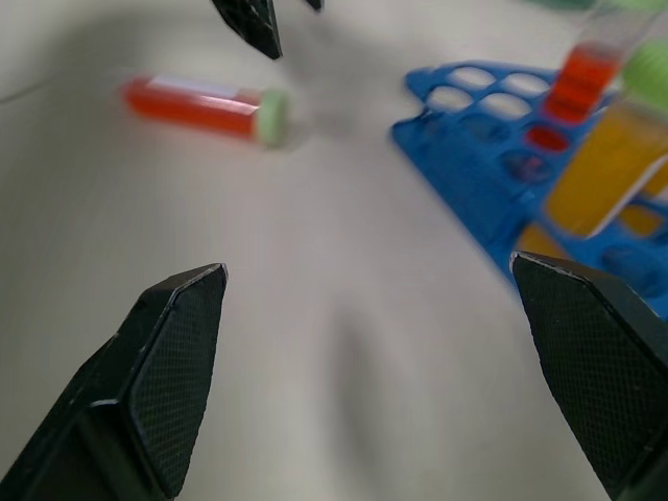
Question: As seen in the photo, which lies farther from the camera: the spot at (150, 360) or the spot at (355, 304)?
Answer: The spot at (355, 304)

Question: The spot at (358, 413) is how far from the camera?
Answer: 164mm

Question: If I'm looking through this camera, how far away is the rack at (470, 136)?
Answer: 229mm

